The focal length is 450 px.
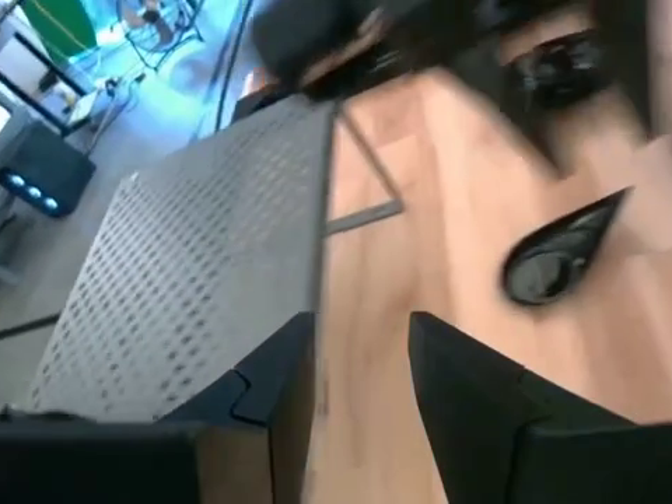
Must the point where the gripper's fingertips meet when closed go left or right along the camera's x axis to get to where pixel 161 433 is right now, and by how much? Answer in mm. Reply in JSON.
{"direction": "left", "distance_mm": 21}

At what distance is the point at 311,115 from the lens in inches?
11.59

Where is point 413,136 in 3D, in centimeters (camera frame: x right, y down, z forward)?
(7.5, -11.2, 44.5)

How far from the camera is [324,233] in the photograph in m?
0.239

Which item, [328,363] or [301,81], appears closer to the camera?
[301,81]

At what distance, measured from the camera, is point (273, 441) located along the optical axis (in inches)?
2.35

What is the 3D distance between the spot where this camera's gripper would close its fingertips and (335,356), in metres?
0.249

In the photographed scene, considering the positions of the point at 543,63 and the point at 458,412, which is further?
the point at 543,63

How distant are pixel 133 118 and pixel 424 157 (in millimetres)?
3698

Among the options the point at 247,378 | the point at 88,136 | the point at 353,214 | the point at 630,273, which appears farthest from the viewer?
the point at 88,136

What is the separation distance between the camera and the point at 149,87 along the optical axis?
12.314 ft

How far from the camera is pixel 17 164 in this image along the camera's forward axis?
292.7cm

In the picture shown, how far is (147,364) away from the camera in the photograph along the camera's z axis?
0.793 feet

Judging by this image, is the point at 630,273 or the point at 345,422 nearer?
the point at 630,273

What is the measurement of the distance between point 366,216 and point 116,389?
253 mm

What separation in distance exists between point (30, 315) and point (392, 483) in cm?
300.2

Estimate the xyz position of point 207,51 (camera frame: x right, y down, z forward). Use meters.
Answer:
(-1.000, -1.565, 3.504)

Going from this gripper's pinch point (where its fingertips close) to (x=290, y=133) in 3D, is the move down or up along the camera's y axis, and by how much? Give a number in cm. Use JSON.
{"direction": "up", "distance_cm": 9.7}

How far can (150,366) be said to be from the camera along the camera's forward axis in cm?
24.0

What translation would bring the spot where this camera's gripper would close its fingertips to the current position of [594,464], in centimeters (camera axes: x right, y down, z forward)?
(1.9, 0.1, -6.4)

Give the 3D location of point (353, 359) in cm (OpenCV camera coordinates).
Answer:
(1.3, 8.1, 34.2)

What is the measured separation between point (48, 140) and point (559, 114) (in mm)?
3589

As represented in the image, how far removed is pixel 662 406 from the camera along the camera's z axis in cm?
23.4

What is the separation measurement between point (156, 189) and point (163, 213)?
0.125ft

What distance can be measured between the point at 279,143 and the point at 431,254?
148 millimetres

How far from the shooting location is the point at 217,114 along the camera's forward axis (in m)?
2.821

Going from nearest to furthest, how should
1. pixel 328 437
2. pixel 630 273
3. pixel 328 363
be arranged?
1. pixel 630 273
2. pixel 328 437
3. pixel 328 363
